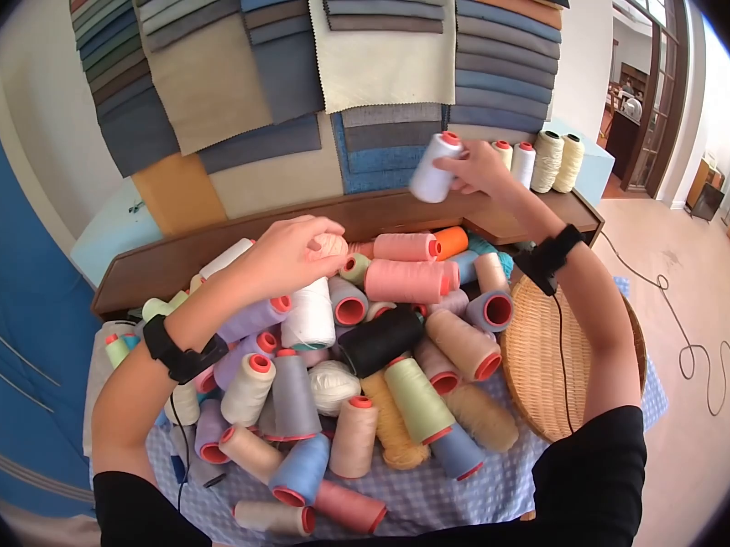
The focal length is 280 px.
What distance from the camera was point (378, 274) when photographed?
1.192ft

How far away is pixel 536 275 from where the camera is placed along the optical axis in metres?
0.298

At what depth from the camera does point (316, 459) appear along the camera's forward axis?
0.908 feet

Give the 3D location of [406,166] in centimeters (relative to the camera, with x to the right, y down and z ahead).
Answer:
(8.1, -20.7, 51.2)

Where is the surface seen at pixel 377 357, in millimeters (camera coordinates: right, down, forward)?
(15, 99, 323)

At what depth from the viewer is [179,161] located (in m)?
0.415

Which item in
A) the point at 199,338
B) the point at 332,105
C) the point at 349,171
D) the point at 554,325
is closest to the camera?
the point at 199,338

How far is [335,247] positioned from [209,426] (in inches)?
12.68

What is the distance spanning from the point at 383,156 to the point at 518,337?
1.309ft

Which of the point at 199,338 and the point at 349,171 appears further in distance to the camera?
the point at 349,171

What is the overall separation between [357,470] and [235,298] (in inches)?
10.14

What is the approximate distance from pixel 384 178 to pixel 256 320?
14.78 inches

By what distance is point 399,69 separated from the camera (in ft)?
1.128

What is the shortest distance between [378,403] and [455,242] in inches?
11.79

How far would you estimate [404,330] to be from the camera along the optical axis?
0.330 m

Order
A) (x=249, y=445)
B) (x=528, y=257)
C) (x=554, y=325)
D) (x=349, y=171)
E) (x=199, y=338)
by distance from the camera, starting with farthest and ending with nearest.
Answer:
(x=349, y=171) → (x=554, y=325) → (x=528, y=257) → (x=249, y=445) → (x=199, y=338)

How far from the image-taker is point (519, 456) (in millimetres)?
283

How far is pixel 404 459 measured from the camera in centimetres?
27.8

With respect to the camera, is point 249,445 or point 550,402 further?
point 550,402

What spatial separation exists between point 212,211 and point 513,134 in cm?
64.9

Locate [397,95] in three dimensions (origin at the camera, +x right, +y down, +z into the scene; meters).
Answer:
(0.054, -0.283, 0.379)

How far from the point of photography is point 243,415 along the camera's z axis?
0.960 feet
